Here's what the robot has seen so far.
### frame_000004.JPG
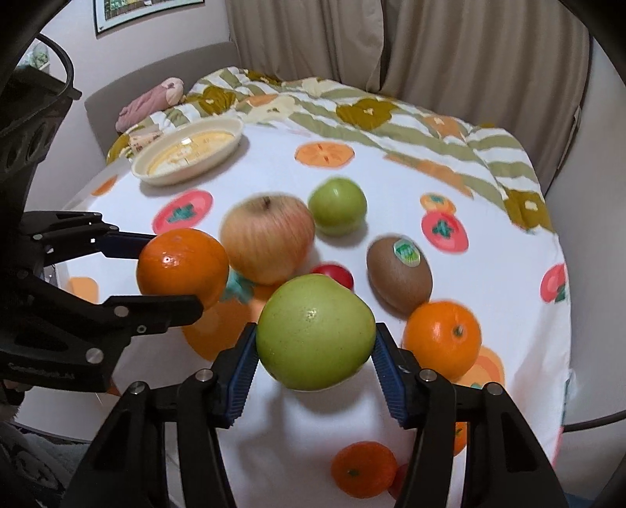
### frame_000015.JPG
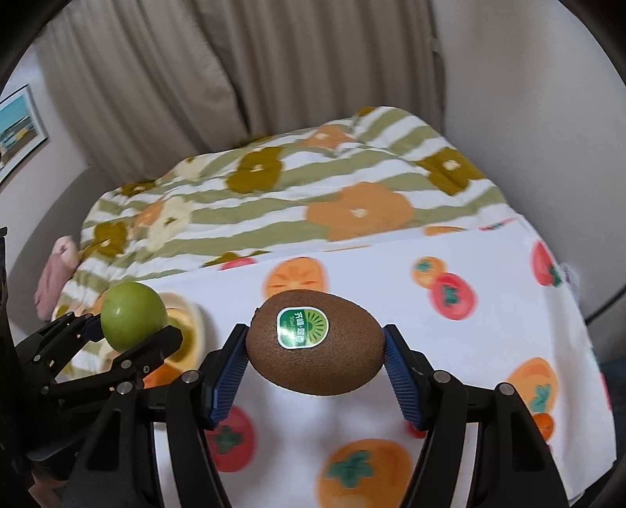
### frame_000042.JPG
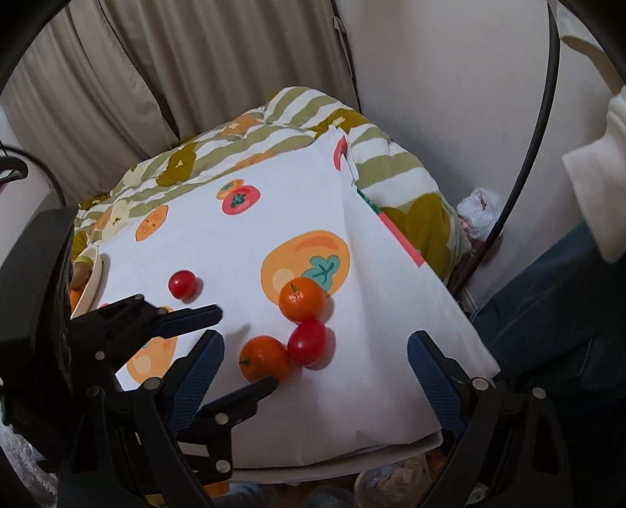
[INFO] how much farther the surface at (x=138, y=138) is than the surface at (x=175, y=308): 28 in
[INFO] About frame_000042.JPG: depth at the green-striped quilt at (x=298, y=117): 33 in
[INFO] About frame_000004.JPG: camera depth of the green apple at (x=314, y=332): 4 in
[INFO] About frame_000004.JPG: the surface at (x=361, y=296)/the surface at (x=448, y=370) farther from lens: the surface at (x=361, y=296)
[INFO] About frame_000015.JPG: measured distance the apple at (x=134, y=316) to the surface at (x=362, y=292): 9 in
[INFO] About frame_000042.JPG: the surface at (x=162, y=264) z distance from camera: 11 in
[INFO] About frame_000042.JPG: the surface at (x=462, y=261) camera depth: 24 in
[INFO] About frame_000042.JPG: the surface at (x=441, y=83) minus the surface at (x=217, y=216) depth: 7 in
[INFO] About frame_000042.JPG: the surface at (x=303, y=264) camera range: 9 in
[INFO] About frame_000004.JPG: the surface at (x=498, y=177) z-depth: 24 in
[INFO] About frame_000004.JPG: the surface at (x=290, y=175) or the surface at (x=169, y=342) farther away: the surface at (x=290, y=175)
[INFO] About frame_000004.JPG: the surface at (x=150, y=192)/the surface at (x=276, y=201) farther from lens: the surface at (x=150, y=192)
